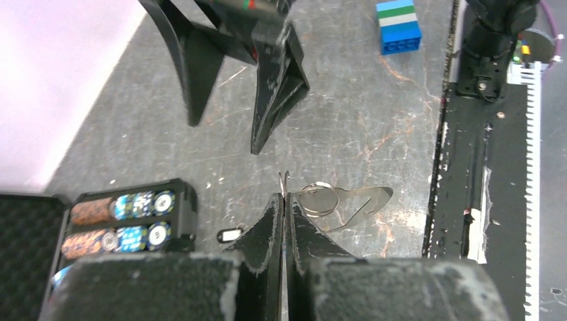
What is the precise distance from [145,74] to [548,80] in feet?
2.467

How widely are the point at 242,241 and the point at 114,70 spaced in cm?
74.3

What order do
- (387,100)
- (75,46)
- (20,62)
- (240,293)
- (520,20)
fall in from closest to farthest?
(240,293) < (520,20) < (387,100) < (20,62) < (75,46)

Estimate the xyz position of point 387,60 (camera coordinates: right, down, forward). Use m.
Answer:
(0.189, -0.182, 0.525)

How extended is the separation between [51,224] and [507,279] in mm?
677

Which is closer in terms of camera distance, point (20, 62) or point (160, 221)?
point (160, 221)

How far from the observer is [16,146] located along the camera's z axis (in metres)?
0.556

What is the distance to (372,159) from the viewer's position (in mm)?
460

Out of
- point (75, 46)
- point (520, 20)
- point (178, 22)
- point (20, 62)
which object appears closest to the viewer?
point (178, 22)

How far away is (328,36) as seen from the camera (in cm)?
57.7

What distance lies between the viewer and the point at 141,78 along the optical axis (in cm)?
64.9

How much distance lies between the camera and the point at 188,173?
52.7 cm

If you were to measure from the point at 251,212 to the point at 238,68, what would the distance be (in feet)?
0.988

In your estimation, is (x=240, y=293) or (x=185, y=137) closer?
(x=240, y=293)

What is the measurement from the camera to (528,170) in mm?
401

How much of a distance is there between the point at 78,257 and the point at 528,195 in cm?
65.8

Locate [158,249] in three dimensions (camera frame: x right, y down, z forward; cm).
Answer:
(-18.0, 12.9, 42.1)

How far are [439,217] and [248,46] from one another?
1.139 ft

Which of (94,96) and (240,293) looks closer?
(240,293)

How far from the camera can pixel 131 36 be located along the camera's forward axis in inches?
28.21

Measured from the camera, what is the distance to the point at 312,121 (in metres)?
0.512

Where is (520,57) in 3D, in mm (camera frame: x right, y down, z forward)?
(391, -170, 472)

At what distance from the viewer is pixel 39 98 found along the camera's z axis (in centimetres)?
57.6
